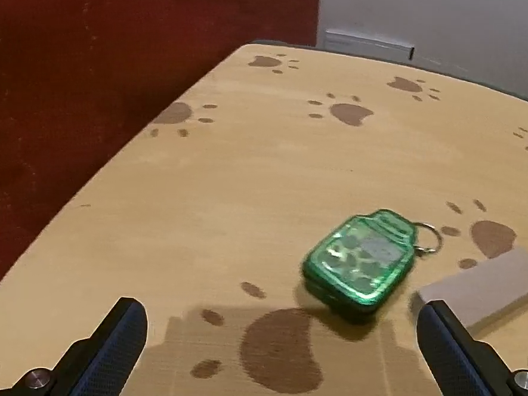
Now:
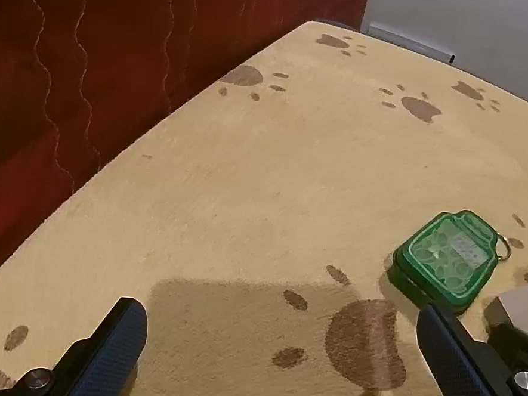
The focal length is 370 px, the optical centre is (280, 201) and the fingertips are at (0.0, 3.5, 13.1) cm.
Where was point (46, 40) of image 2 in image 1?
out of view
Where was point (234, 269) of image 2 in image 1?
[157, 295]
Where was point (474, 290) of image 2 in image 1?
[385, 287]
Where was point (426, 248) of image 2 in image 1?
[334, 253]
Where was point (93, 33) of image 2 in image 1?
[20, 105]
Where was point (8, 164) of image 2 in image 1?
out of view
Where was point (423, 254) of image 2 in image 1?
[330, 260]
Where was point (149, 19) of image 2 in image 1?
[70, 81]
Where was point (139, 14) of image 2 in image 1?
[59, 79]
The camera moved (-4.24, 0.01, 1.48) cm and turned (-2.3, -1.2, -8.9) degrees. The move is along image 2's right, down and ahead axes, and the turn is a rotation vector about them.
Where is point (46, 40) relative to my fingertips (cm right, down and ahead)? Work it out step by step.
In image 1: out of view, so can't triangulate
Depth by eye: about 13.2 cm
Right of the camera: about -10.7 cm
Down from the camera: about -7.4 cm
From the fingertips = (right, down, depth) - fingertips = (-10.7, -7.4, 13.2) - (0.0, 3.5, 13.1) = (-10.7, -10.9, 0.1) cm
Would closing now pinch that exact spot? no
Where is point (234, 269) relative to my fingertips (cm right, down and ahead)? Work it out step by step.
In image 1: (157, 295)
Lens distortion: too large to triangulate
Depth by eye: about 15.9 cm
Right of the camera = (x - centre x) * depth / focal length = (234 - 280) * 15.9 / 370 = -2.0 cm
Down from the camera = (y - centre y) * depth / focal length = (269 - 201) * 15.9 / 370 = 2.9 cm
From the fingertips = (right, down, depth) - fingertips = (-2.0, 2.9, 15.9) - (0.0, 3.5, 13.1) = (-2.0, -0.6, 2.8) cm
Would closing now pinch that exact spot? no
